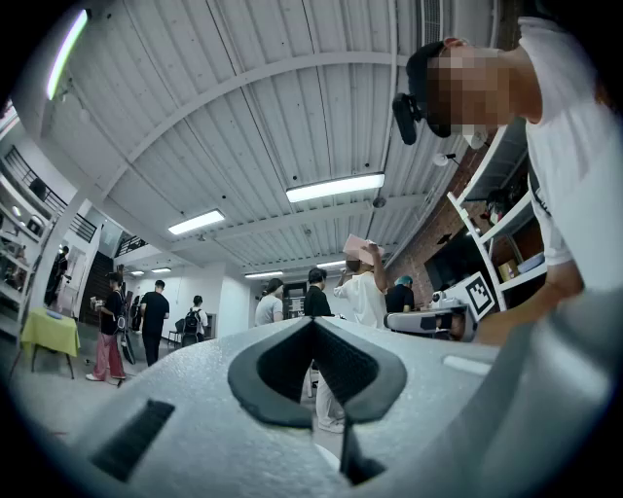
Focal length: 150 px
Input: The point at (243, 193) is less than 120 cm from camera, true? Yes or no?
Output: no
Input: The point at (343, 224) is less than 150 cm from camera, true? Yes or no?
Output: no
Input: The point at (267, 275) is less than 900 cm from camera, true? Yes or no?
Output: yes
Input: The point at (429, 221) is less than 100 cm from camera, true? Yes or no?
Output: no
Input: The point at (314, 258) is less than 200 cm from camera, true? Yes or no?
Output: no
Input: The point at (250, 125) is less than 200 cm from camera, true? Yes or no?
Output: yes
